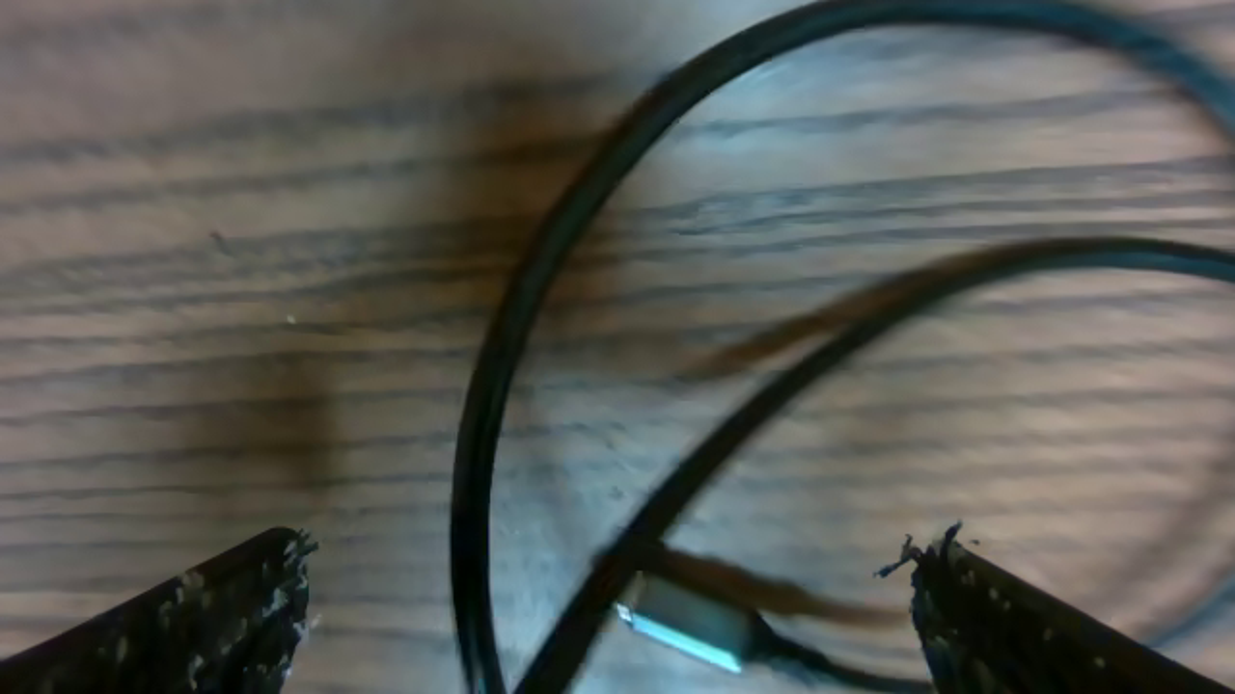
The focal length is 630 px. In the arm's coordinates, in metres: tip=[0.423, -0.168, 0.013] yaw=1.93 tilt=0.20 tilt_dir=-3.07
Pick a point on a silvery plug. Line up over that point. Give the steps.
Silvery plug: pixel (686, 633)
Going straight down, the gripper lands at: (608, 514)
Gap right in the picture ≈ 0.013 m
Gap up in the picture ≈ -0.020 m
Picture right, in the arm's axes = (cos(yaw), sin(yaw)) = (cos(1.93), sin(1.93)) = (-0.352, 0.936)
Picture up, in the arm's axes = (-sin(yaw), cos(yaw)) = (-0.936, -0.352)
Move = gap right × picture right + gap up × picture up = 0.013 × (-0.352, 0.936) + (-0.020) × (-0.936, -0.352) = (0.014, 0.019) m
New position = tip + move = (0.423, -0.168) + (0.014, 0.019) = (0.437, -0.149) m
Length of the move = √(0.014² + 0.019²) = 0.024 m
Lined up already (within 0.02 m)? 0.024 ≥ 0.02, so no
